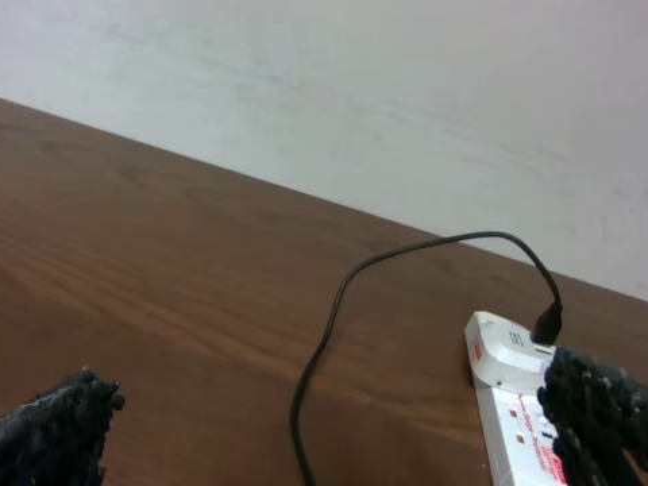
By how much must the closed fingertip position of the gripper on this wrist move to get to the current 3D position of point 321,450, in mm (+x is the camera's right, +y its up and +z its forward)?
(1, -98, 184)

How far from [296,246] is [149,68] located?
0.35 meters

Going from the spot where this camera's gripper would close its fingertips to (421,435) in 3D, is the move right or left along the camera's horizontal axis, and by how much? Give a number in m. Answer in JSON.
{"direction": "right", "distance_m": 0.071}

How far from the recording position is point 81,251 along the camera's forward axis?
388mm

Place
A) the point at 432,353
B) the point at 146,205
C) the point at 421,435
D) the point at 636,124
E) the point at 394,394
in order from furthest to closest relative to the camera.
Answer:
the point at 636,124 > the point at 146,205 > the point at 432,353 > the point at 394,394 > the point at 421,435

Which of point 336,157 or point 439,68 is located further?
point 336,157

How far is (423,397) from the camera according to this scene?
340 mm

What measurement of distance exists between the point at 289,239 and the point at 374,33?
272 mm

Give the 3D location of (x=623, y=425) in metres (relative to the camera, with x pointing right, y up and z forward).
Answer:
(0.048, -0.029, 0.071)

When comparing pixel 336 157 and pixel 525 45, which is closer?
pixel 525 45

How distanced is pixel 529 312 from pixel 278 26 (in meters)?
0.46

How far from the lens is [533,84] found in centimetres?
52.2

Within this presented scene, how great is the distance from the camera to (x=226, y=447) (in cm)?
26.4

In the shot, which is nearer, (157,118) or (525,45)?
(525,45)

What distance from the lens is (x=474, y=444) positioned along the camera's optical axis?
1.026ft

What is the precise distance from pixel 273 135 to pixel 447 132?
23.4cm

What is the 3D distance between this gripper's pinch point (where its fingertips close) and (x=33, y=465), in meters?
0.05

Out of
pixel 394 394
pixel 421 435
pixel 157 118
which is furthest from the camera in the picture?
pixel 157 118

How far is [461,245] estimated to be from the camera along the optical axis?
601mm

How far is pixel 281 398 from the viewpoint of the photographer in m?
0.30

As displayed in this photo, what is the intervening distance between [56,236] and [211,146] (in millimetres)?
287

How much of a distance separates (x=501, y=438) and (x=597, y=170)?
402mm

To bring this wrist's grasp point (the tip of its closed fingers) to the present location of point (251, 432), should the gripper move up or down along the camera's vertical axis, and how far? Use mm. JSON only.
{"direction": "down", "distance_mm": 87}

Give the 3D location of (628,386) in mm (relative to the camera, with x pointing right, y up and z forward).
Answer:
(50, -24, 73)

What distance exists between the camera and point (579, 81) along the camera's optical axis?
51.2cm

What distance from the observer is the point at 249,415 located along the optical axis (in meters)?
0.29

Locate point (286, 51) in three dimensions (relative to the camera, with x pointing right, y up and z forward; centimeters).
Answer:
(-4.8, 24.6, 56.0)
